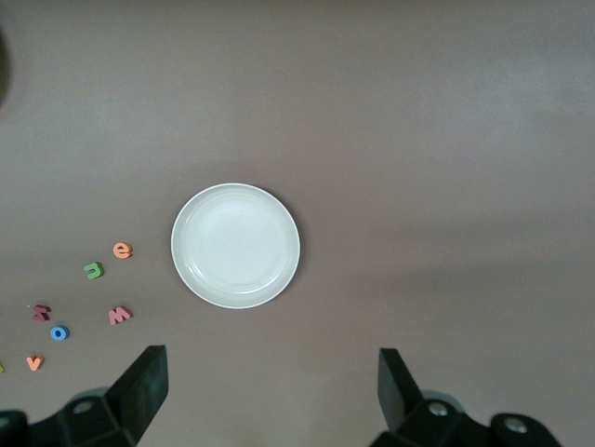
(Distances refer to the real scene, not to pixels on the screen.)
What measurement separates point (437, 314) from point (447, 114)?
12.57 inches

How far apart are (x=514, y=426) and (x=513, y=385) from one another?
2.115 feet

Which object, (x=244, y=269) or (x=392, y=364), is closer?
(x=392, y=364)

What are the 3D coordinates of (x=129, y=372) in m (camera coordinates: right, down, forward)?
(-0.060, 0.052, 0.126)

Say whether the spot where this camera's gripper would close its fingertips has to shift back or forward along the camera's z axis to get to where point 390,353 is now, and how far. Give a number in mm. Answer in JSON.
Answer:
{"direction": "back", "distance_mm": 27}

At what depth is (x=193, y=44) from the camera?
1.729 feet

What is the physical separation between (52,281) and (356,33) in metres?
0.624

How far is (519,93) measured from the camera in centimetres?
53.3

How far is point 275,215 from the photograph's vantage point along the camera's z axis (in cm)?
55.5

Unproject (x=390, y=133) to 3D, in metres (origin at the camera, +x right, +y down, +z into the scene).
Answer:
(0.138, -0.138, 0.545)

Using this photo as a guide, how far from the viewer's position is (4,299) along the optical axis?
60.1 cm

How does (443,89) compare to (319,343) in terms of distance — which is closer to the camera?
(443,89)

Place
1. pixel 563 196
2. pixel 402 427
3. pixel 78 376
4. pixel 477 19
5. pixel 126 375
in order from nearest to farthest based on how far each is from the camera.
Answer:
pixel 402 427 < pixel 126 375 < pixel 477 19 < pixel 563 196 < pixel 78 376

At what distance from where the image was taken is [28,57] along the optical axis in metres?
0.533

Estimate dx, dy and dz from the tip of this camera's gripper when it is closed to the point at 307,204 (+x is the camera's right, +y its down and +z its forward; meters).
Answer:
(0.022, -0.092, 0.402)

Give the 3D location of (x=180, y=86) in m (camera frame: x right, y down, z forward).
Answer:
(-0.179, -0.208, 0.537)

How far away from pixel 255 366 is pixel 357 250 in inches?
10.44

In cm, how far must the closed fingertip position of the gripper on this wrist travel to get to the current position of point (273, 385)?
50.7

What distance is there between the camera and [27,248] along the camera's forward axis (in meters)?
0.585

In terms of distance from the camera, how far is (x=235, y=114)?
0.543 metres

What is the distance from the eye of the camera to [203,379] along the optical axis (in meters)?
0.621

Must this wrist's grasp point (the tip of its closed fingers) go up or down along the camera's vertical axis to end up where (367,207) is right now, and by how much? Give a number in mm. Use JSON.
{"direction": "up", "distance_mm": 88}

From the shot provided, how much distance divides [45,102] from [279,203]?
15.37 inches

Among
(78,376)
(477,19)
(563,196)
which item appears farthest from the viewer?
(78,376)

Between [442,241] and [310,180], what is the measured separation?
23.2cm

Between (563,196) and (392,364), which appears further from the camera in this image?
(563,196)

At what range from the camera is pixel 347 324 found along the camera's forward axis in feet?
1.966
